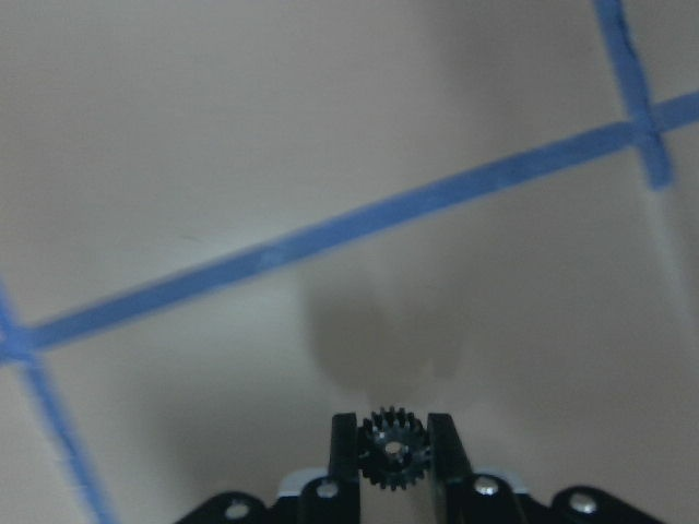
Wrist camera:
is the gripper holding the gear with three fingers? no, it's holding it with two
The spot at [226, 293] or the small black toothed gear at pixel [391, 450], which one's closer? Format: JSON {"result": "small black toothed gear at pixel [391, 450]"}
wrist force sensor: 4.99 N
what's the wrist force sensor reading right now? the wrist force sensor is reading 4.99 N.
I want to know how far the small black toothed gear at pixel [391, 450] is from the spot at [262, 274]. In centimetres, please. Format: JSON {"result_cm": 7.8}
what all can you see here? a toothed gear held between two gripper fingers, above a pale surface marked with strips of tape.
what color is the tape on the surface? blue
